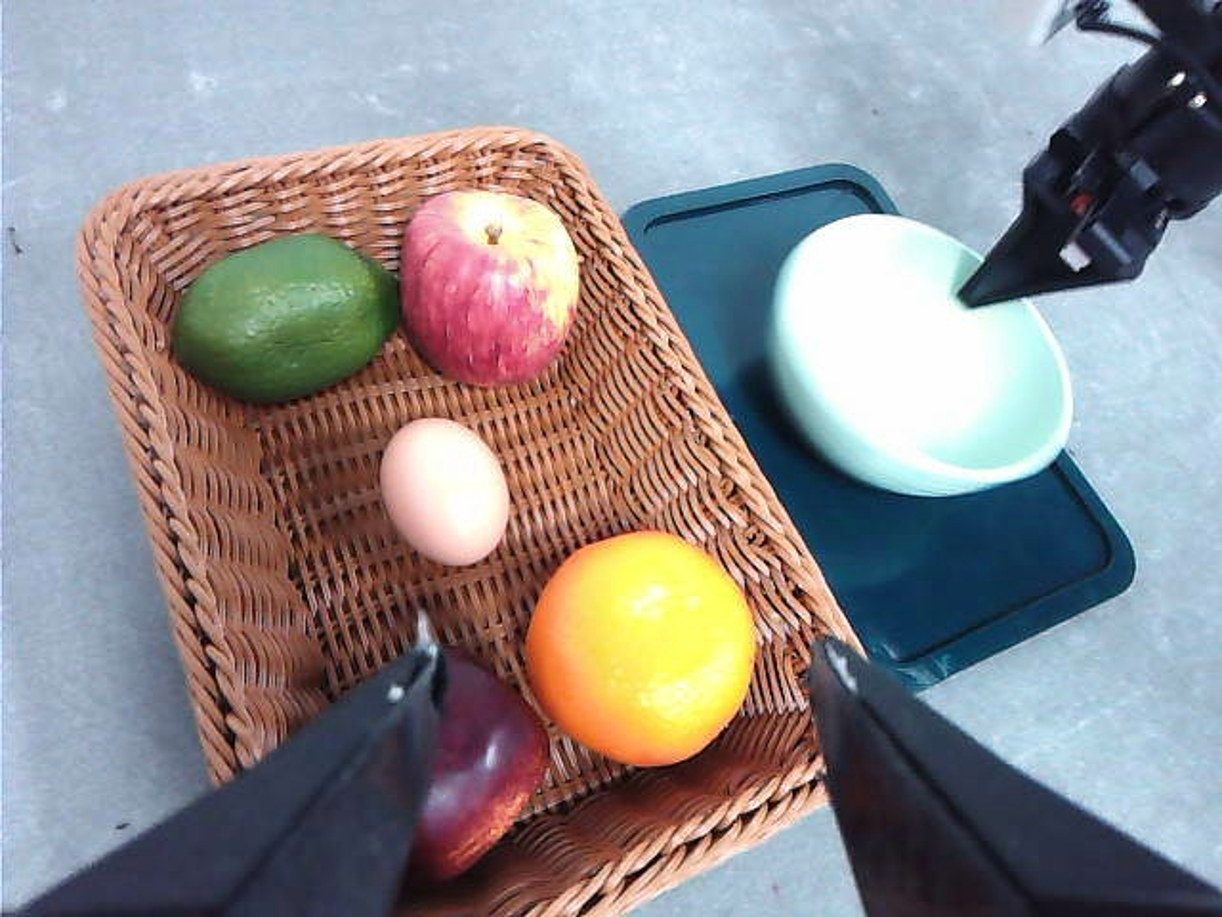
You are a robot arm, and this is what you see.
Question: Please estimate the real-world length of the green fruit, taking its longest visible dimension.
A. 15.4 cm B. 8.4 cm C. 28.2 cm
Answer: B

